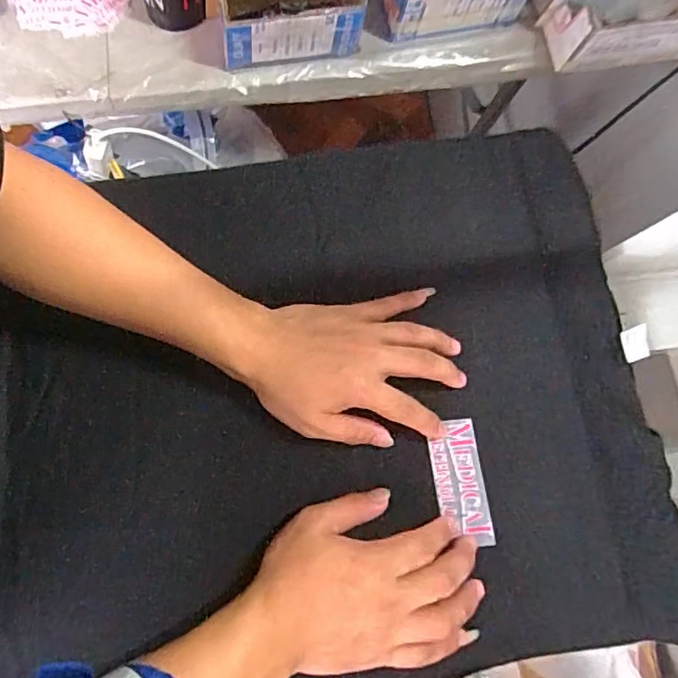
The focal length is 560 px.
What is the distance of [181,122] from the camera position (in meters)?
0.848

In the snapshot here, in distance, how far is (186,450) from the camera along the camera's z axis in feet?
1.445

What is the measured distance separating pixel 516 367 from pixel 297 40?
42.3 cm

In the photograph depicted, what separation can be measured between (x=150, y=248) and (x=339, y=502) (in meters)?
0.224

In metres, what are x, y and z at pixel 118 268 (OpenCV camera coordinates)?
(-0.149, -0.049, 0.349)

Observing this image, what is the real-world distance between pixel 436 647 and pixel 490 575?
6.9 centimetres

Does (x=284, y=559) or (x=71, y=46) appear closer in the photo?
(x=284, y=559)

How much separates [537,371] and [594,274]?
0.097m

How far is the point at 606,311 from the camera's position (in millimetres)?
506

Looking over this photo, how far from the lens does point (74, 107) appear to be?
60.6 cm

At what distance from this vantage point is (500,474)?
47.0 centimetres

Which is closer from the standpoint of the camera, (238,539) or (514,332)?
(238,539)

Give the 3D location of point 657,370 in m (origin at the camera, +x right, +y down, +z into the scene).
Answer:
(0.347, 0.029, 0.713)

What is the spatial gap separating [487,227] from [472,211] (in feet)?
0.060

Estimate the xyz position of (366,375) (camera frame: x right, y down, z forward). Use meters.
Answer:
(0.015, 0.023, 0.406)

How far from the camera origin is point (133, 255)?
1.169ft

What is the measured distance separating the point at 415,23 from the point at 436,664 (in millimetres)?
631

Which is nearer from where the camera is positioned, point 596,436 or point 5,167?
point 5,167

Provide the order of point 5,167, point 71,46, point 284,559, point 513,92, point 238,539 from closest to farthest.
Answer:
1. point 5,167
2. point 284,559
3. point 238,539
4. point 71,46
5. point 513,92

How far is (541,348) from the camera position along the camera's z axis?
1.602ft

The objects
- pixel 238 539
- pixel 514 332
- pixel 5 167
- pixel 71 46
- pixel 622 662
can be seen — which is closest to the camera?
pixel 5 167

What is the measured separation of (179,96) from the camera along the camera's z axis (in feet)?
2.057

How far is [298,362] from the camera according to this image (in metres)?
0.398
